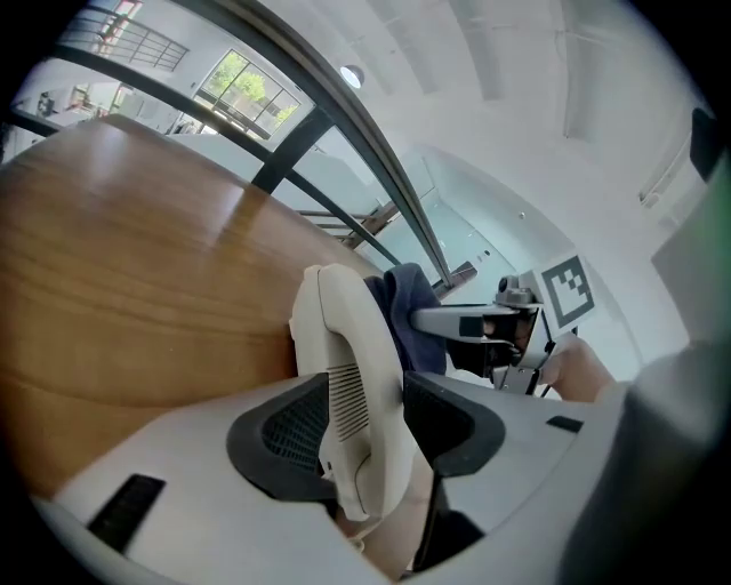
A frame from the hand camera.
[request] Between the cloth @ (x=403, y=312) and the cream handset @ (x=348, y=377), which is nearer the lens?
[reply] The cream handset
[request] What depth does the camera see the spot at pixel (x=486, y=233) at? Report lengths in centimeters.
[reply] 356.7 cm
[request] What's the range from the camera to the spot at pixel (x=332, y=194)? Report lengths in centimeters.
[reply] 212.6 cm
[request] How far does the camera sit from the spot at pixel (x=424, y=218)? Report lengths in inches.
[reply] 27.2 in
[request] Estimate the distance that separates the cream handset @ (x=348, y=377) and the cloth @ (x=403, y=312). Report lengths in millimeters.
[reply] 87 mm
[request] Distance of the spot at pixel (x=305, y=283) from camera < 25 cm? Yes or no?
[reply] Yes
